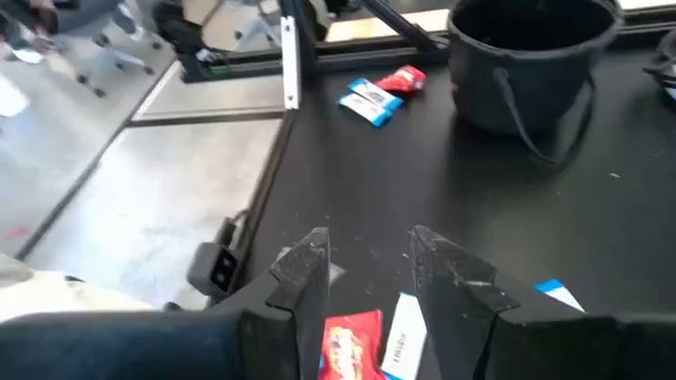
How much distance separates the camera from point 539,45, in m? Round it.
I'd say 0.45 m.

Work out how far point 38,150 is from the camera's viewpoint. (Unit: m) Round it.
Maybe 2.09 m.

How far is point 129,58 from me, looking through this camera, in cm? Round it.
Somewhere near 261 cm.

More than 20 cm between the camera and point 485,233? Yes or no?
Yes.

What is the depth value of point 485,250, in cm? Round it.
35 cm, roughly.

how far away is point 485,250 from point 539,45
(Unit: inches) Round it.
It's about 12 in.

